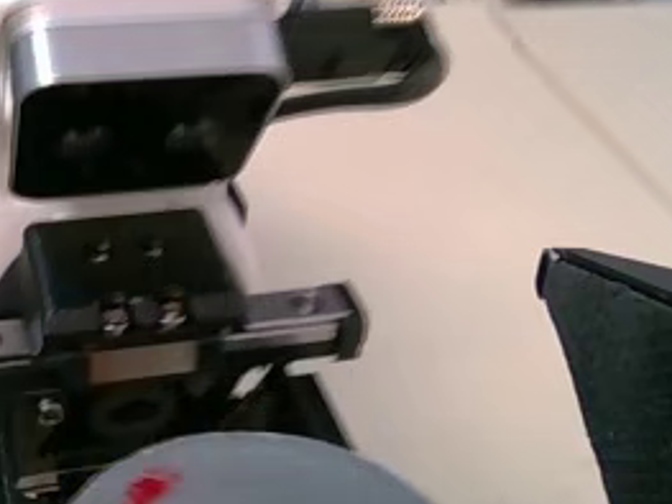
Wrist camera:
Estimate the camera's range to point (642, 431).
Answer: ~3.7 inches
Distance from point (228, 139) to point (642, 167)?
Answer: ~18.1 inches
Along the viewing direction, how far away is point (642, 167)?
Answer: ~23.4 inches
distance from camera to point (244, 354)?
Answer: ~7.1 inches
